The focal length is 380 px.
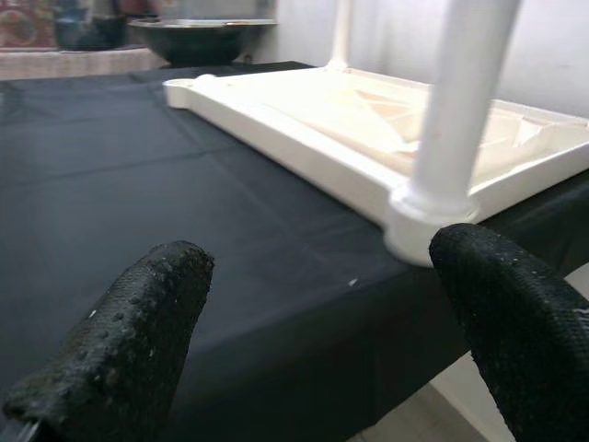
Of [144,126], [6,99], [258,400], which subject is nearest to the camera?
[258,400]

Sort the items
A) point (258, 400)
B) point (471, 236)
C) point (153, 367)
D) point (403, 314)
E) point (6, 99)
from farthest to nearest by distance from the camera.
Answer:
point (6, 99) → point (403, 314) → point (258, 400) → point (471, 236) → point (153, 367)

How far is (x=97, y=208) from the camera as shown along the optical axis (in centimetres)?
29.7

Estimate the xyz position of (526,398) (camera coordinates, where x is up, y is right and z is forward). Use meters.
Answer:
(-0.034, 0.041, 0.067)

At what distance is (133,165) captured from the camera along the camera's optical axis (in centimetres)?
37.8

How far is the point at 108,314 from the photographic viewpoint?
0.064 m

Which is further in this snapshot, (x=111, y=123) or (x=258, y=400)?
(x=111, y=123)

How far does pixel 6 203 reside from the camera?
29.7cm

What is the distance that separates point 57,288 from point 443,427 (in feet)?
2.886

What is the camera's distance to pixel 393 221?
26.9 cm

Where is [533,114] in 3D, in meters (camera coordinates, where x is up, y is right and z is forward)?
(0.124, 0.295, 0.469)

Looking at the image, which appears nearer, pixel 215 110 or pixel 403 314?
pixel 403 314

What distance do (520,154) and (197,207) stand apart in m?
0.331

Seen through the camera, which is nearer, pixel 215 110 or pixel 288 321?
pixel 288 321

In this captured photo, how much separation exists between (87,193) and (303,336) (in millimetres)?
237

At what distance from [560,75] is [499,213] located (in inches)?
13.59

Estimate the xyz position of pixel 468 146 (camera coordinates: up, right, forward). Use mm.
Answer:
(42, 107, 234)

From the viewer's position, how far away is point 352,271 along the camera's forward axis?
0.778 feet

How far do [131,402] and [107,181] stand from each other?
1.062 feet

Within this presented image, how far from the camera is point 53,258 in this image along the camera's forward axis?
0.236 m

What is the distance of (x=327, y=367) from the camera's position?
20.1cm

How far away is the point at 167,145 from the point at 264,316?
11.72 inches

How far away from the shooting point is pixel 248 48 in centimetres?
116.5
